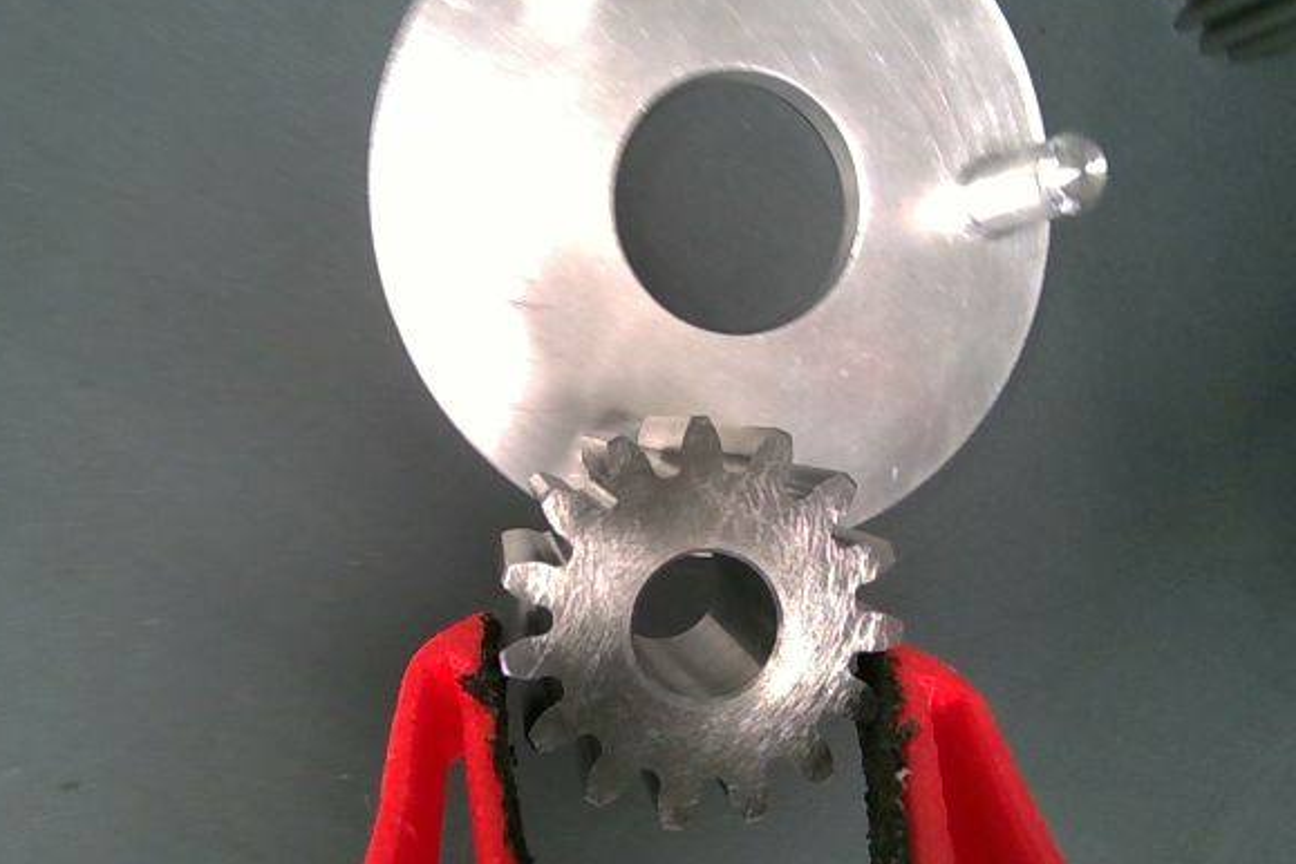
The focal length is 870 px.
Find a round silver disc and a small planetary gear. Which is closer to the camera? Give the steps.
Round silver disc: pixel (527, 68), depth ≈ 15.4 cm
Small planetary gear: pixel (721, 699), depth ≈ 8.2 cm
Compare the depths: 8.2 < 15.4
Answer: small planetary gear
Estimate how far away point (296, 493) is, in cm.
15.6
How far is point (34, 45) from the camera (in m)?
0.142
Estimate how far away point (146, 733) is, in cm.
15.4
